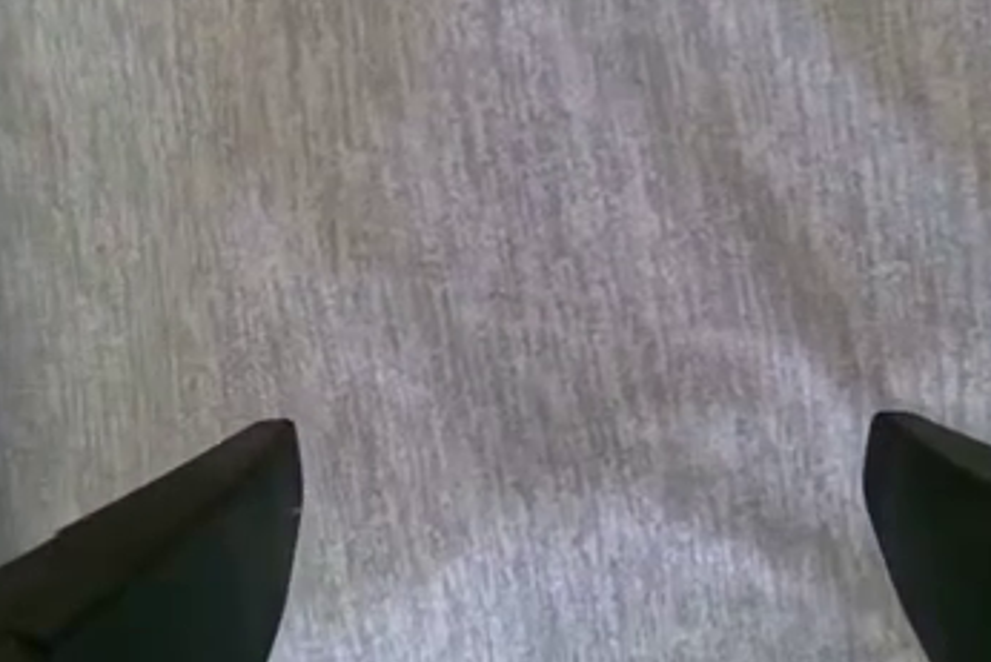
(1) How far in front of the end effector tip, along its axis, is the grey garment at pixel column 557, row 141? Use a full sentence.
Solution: The forward distance from the fingertips along the tool axis to the grey garment at pixel column 557, row 141 is 0.062 metres.
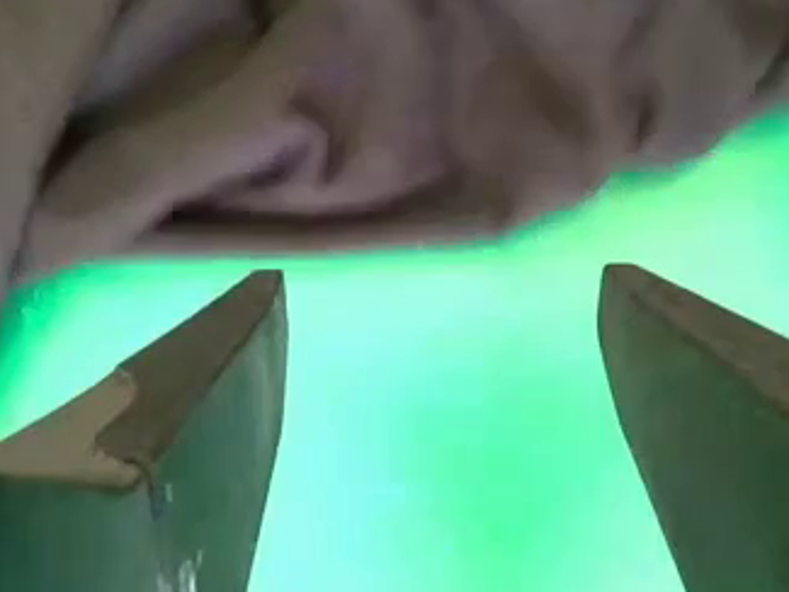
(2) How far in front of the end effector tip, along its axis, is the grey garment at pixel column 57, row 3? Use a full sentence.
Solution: The forward distance from the fingertips along the tool axis to the grey garment at pixel column 57, row 3 is 0.147 metres.
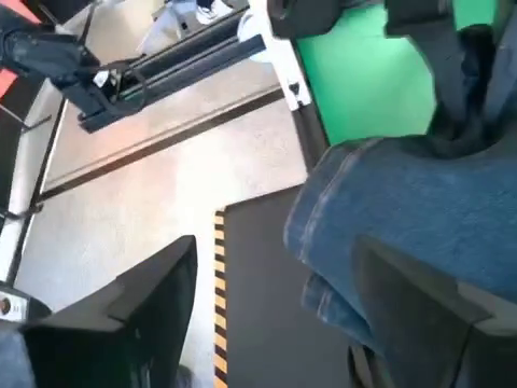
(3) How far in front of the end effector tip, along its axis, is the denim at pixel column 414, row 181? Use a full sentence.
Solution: The forward distance from the fingertips along the tool axis to the denim at pixel column 414, row 181 is 0.068 metres.
